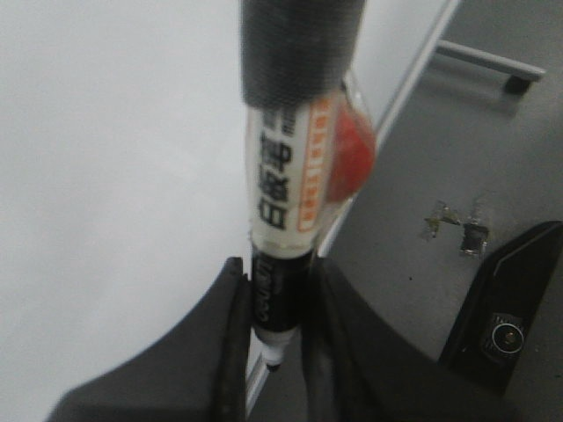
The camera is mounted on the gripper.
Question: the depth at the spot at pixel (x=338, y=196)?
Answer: 10.1 cm.

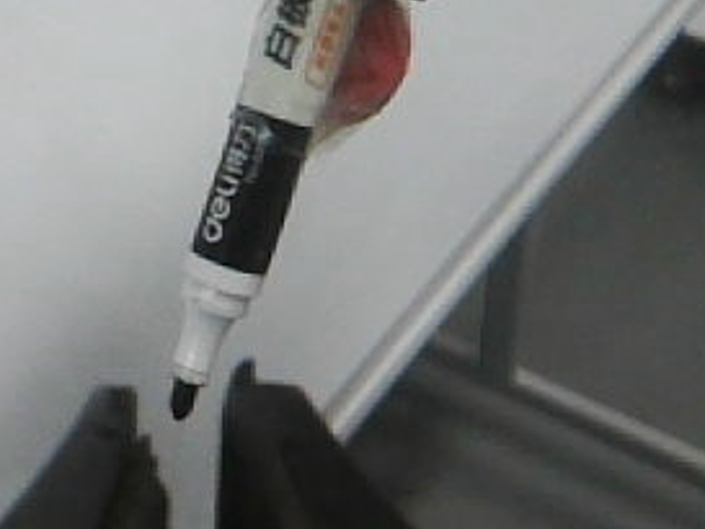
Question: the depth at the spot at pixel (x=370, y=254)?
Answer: 55.3 cm.

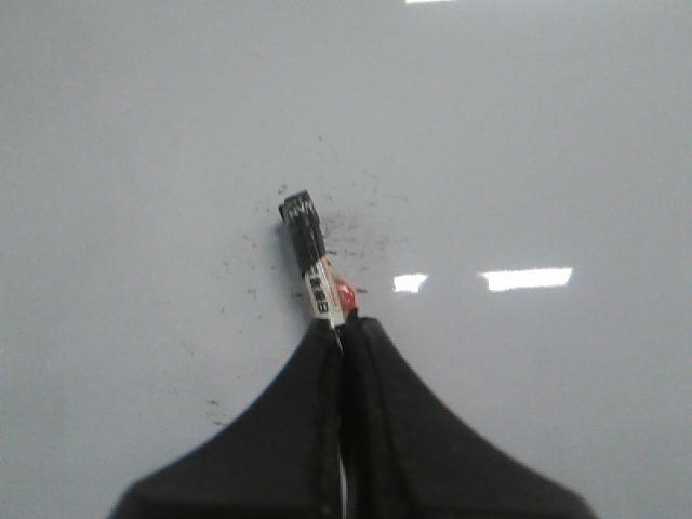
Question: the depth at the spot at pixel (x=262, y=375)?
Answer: 32.7 cm.

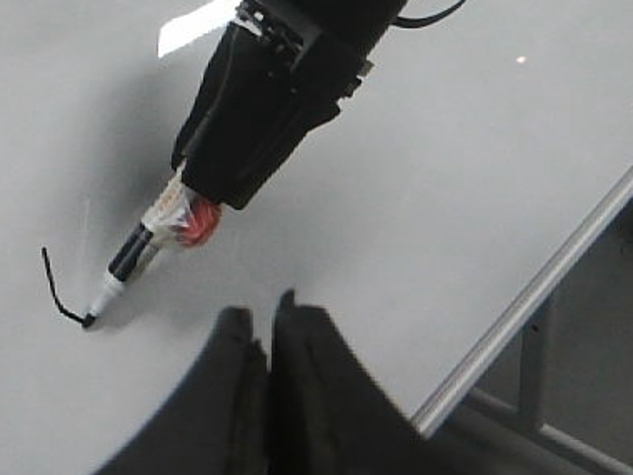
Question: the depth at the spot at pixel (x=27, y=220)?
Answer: 38.2 cm.

